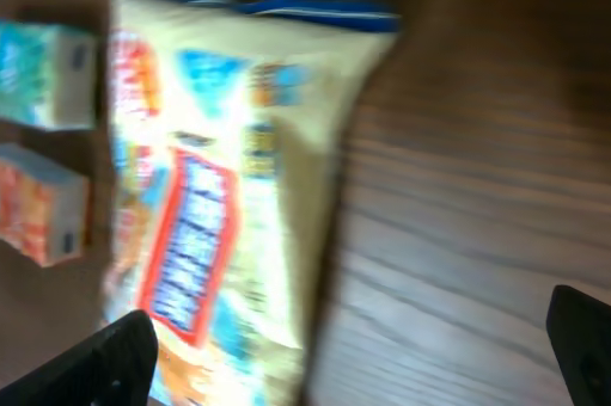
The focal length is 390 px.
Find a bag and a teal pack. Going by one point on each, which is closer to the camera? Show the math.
Bag: at (238, 77), depth ≈ 13.4 cm
Teal pack: at (31, 59), depth ≈ 19.4 cm
Depths: 13.4 < 19.4
Answer: bag
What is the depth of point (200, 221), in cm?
16.9
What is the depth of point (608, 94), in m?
0.131
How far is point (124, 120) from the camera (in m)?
0.178
